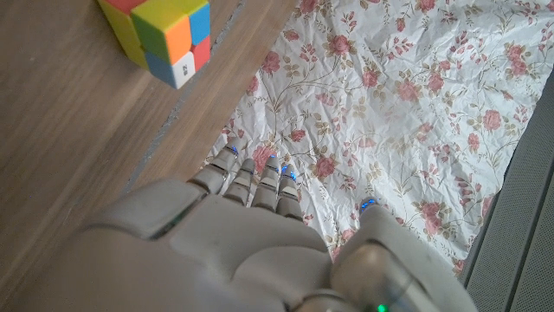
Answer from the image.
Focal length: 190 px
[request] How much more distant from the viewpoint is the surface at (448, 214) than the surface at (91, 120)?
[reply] ~0.426 m
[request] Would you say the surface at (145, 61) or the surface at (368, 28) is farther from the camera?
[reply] the surface at (368, 28)
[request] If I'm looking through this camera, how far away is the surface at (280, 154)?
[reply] ~0.561 m
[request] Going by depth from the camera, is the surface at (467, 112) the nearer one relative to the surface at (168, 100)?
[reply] nope
